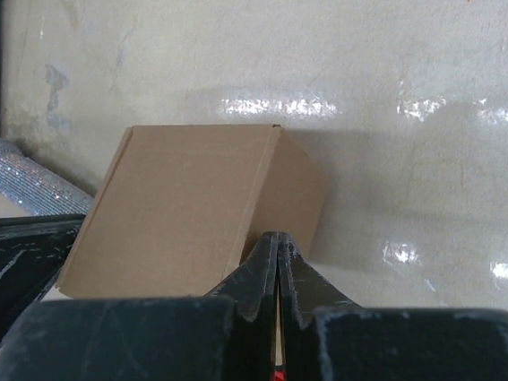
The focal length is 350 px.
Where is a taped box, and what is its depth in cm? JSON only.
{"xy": [189, 196], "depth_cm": 16.3}
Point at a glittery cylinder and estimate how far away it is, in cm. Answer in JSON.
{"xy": [24, 181], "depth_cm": 31.1}
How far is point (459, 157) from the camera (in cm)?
19.5
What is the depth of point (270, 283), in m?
0.091
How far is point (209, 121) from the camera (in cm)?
25.7
